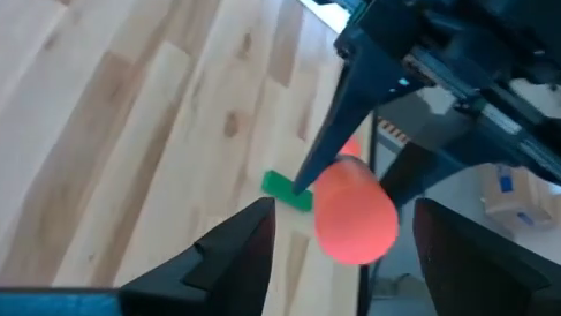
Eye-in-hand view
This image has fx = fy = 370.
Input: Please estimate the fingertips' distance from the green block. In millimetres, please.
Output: 361
